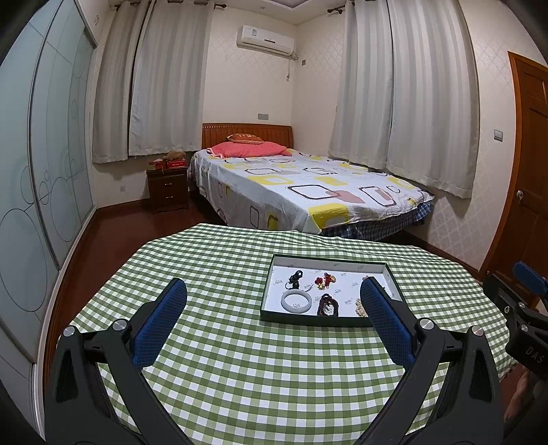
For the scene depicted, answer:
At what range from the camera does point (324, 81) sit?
228.5 cm

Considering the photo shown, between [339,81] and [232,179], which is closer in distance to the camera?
[232,179]

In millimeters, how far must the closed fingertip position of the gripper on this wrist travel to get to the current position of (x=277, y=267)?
448

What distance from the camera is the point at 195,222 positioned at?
1.938 metres

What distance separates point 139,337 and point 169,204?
92.78 inches

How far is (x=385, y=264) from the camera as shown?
53.7 cm

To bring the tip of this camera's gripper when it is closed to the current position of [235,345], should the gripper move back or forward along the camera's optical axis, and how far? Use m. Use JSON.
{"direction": "forward", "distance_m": 0.205}

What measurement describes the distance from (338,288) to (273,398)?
1.043 feet

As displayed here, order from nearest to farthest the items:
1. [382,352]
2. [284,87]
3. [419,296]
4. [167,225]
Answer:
1. [382,352]
2. [419,296]
3. [167,225]
4. [284,87]

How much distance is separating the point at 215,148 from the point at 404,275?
7.486ft

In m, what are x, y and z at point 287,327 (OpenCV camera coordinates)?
(0.026, 0.213, 0.383)

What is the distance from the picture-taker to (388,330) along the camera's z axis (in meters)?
0.076

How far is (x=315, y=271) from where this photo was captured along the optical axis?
0.557 meters

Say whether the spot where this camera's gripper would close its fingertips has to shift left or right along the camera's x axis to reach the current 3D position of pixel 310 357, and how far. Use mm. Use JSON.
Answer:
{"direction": "right", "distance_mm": 65}

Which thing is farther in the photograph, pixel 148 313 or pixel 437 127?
pixel 437 127

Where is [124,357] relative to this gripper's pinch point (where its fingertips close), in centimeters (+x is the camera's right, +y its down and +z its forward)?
(-5.2, 1.3, -8.3)

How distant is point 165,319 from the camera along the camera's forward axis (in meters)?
0.084

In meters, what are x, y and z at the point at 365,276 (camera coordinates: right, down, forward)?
(0.250, 0.154, 0.529)

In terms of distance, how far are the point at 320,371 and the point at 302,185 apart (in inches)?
37.36

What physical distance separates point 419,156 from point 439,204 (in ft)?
1.502

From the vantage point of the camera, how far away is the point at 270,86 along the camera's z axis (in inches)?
102.79

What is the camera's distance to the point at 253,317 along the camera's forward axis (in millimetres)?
402

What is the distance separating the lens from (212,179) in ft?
5.610

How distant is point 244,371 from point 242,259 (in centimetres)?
34.1

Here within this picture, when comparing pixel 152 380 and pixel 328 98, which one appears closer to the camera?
pixel 152 380

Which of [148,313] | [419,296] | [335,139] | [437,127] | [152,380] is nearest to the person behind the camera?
[148,313]

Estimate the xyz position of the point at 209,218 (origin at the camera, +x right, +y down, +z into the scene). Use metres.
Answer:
(-0.652, -0.022, 2.042)
